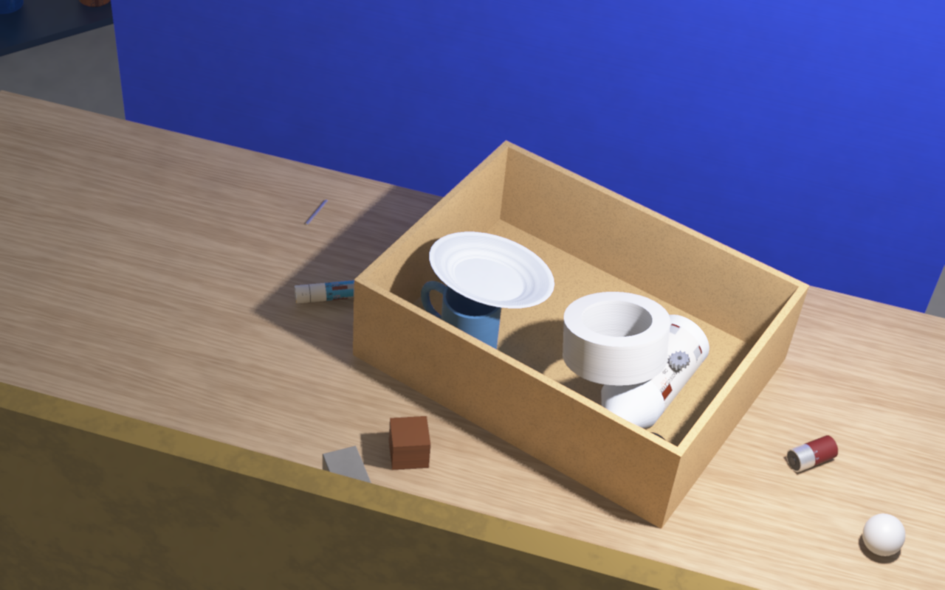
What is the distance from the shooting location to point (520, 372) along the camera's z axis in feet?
5.021

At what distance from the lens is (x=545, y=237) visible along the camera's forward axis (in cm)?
183.2

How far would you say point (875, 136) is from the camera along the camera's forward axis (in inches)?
80.70

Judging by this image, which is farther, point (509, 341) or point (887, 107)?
point (887, 107)

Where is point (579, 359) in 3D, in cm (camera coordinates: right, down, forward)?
(11.3, 6.8, 156.9)

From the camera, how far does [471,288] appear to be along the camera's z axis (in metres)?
1.632

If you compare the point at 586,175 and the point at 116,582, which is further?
the point at 586,175

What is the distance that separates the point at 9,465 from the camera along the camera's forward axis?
1036 millimetres

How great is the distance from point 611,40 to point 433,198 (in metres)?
0.377

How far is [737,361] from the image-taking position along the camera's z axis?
1.718 meters

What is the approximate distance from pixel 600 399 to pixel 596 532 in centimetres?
18.0

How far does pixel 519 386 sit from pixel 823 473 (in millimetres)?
352

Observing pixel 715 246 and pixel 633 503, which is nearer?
pixel 633 503

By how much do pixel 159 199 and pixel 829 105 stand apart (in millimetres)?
906

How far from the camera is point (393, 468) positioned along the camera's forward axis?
5.166ft

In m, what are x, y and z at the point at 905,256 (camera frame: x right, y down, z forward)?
(0.631, -0.056, 2.176)

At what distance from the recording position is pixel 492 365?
1.551 metres

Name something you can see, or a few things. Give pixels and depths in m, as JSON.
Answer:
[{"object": "ball", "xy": [884, 535], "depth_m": 1.514}, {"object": "cube", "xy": [409, 442], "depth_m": 1.554}]
